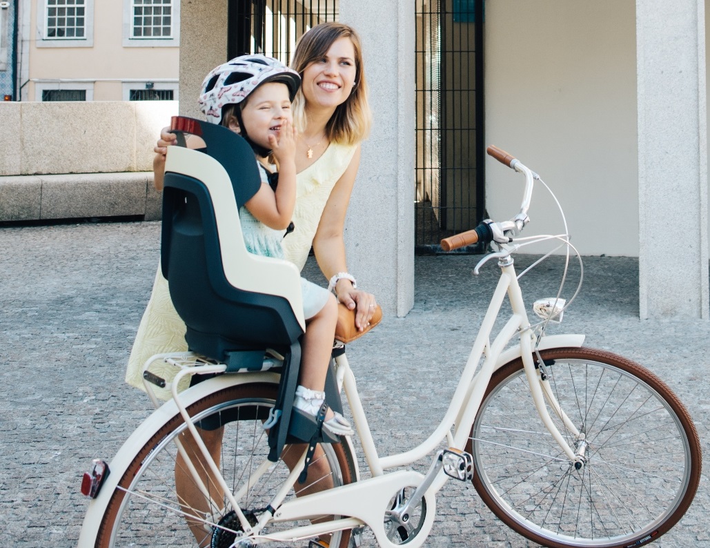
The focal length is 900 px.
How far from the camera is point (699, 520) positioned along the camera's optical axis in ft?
10.9

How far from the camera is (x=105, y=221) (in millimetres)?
13008

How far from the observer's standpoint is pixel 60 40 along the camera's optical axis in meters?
34.1

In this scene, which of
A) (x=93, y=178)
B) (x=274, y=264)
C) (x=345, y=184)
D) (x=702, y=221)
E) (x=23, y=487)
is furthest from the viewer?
(x=93, y=178)

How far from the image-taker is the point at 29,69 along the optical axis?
3434 cm

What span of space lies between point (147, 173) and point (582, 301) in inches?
314

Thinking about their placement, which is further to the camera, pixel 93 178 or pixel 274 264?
pixel 93 178

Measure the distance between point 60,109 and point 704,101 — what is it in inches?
377

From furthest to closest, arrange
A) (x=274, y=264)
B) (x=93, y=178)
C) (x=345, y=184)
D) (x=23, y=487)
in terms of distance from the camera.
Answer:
(x=93, y=178) → (x=23, y=487) → (x=345, y=184) → (x=274, y=264)

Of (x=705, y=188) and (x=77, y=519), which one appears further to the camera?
(x=705, y=188)

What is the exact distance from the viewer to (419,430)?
4414 millimetres

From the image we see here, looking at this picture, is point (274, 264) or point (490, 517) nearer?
point (274, 264)

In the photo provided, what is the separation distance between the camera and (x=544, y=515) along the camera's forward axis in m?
3.25

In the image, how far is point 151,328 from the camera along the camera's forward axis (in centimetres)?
260

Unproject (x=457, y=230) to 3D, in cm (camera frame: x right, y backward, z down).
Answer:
(122, -1068, -52)

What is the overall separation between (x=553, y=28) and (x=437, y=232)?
8.87ft

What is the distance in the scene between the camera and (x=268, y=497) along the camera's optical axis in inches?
101

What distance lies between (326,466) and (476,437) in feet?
2.11

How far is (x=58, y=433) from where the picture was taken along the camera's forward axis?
4.34 m

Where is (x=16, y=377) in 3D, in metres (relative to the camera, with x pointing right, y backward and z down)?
(-2.01, -5.33, 0.61)

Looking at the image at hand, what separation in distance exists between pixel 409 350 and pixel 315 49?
3486 mm

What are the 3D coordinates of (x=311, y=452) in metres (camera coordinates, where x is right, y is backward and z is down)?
(-0.12, -2.51, 0.50)

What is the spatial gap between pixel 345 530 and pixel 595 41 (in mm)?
8321
